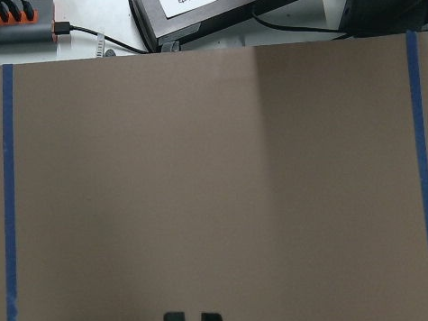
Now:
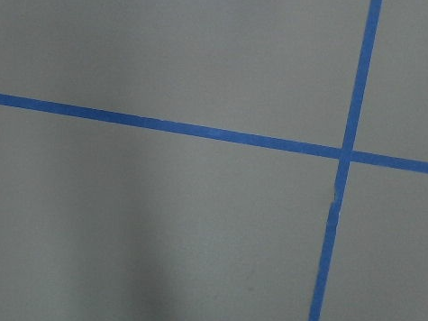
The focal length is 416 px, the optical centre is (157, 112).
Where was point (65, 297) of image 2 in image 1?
out of view
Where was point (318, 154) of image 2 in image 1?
out of view
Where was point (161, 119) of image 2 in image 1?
out of view
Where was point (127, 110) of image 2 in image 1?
out of view
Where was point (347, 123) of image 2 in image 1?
out of view
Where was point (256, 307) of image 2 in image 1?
out of view
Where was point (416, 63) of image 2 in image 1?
out of view
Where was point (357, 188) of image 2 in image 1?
out of view
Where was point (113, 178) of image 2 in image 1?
out of view
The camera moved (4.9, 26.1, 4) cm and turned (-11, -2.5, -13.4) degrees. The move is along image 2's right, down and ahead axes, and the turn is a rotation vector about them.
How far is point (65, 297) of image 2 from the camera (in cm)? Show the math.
Same point in image 1: out of view, so can't triangulate
Estimated depth ≈ 39.5 cm
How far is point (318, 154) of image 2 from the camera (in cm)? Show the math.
Same point in image 1: out of view, so can't triangulate
Estimated depth ≈ 38.0 cm
